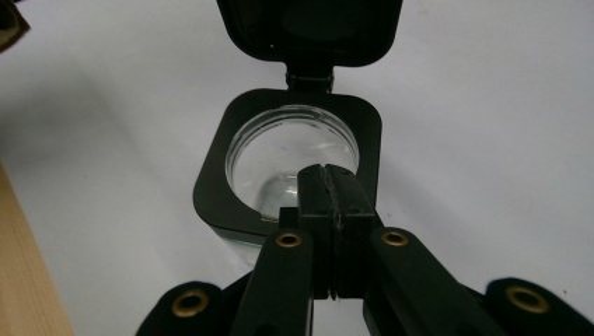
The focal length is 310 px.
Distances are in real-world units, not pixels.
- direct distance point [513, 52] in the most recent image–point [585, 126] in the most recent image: 8 centimetres
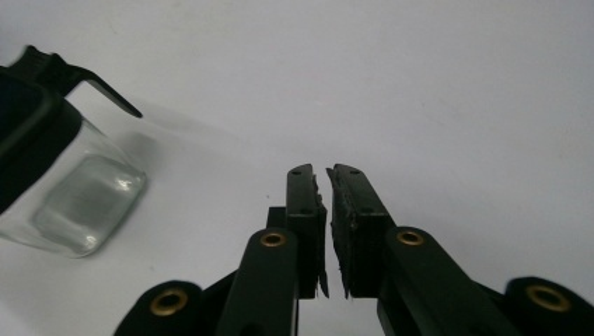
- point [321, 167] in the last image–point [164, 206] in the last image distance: 11 centimetres
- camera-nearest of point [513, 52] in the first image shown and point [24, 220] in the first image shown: Point [24, 220] in the first image shown
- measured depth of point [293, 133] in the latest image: 22 centimetres
